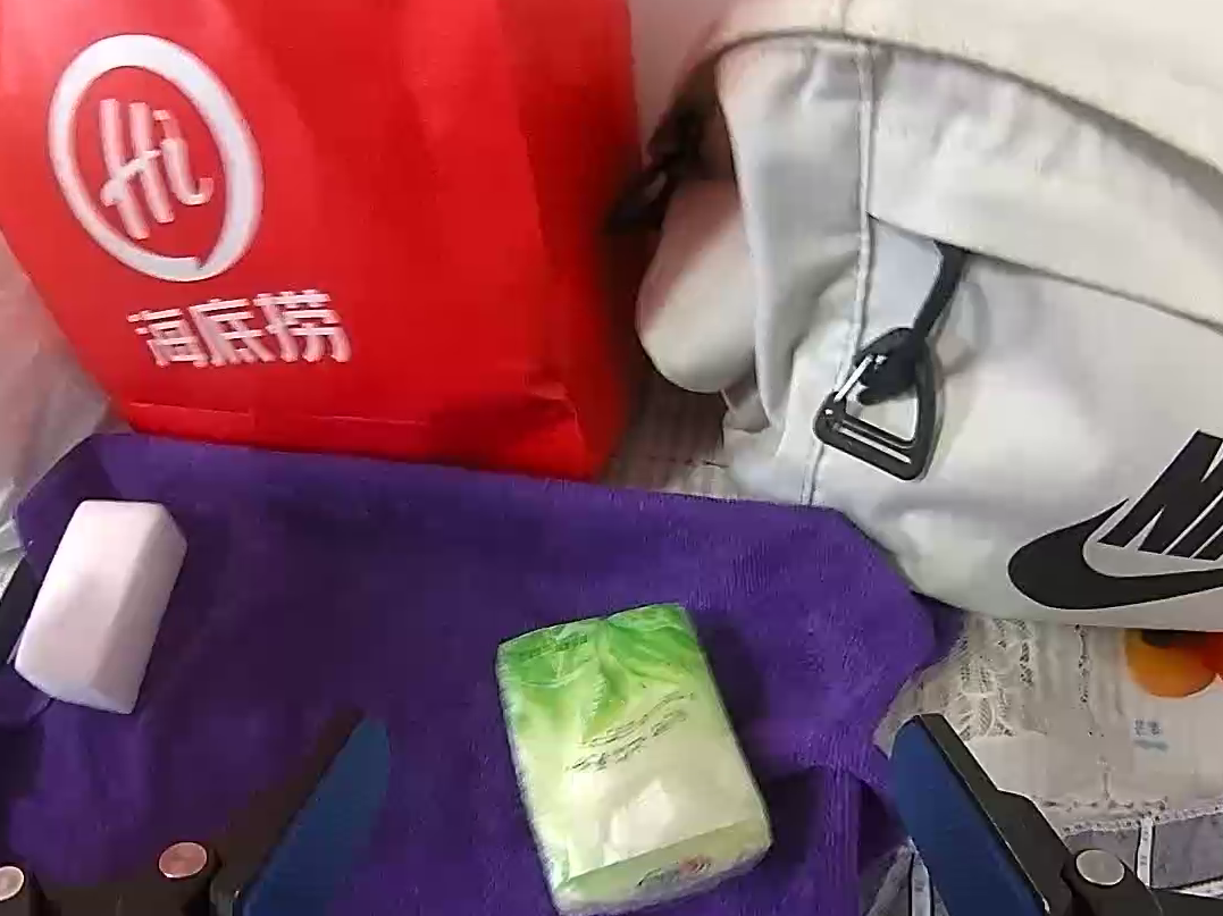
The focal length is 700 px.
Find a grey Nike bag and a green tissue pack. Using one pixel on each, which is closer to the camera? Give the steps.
Grey Nike bag: pixel (1113, 347), depth ≈ 13.7 cm
Green tissue pack: pixel (639, 793), depth ≈ 16.0 cm
Depths: 13.7 < 16.0
Closer to the camera: grey Nike bag
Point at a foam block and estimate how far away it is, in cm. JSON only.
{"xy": [85, 645], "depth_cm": 19.2}
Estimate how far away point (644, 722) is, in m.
0.172
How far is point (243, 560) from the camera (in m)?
0.242
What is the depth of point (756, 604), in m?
0.193
